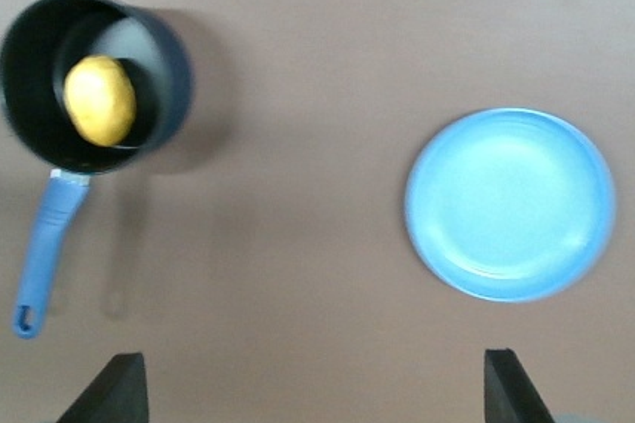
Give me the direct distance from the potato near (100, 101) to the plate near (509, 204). About 16.6 inches, straight-line.
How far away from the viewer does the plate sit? 22.9 inches, roughly.
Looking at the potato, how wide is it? Around 2.7 inches, I'd say.
